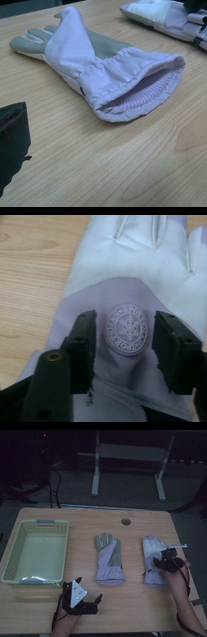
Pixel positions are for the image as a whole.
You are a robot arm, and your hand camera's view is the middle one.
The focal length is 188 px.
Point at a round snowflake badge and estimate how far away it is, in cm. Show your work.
Location: (125, 330)
Edge pixels: (125, 305), (125, 355)
Size in the image = 355 − 305 = 50 px
True size ≈ 2.6 cm
Distance = focal length × true size / size in the image = 188 × 2.6 / 50 = 9.8 cm
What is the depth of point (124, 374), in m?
0.09
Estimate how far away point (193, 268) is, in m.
0.11
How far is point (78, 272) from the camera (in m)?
0.12
